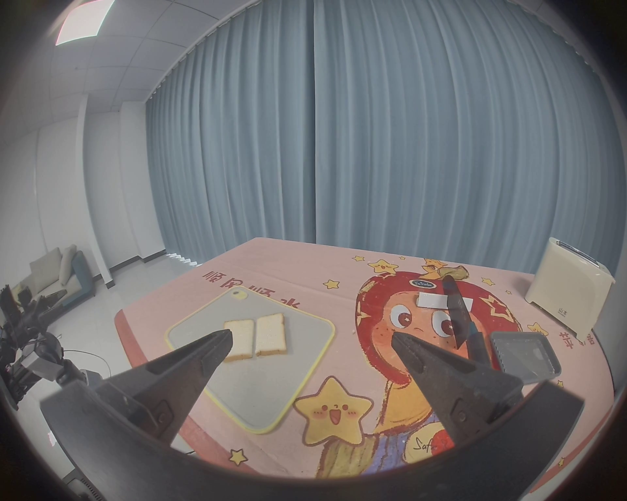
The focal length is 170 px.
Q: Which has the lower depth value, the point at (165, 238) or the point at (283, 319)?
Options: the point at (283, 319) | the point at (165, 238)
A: the point at (283, 319)
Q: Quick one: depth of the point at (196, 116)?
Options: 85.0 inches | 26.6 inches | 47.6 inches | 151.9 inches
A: 47.6 inches
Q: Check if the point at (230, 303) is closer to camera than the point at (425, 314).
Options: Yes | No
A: No
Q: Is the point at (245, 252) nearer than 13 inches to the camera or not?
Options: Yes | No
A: No
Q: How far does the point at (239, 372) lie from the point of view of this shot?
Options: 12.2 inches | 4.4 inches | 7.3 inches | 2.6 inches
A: 7.3 inches
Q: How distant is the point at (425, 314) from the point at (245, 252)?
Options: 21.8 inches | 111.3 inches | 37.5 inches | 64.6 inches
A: 21.8 inches
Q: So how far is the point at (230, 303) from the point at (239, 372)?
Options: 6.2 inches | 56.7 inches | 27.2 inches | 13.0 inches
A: 6.2 inches
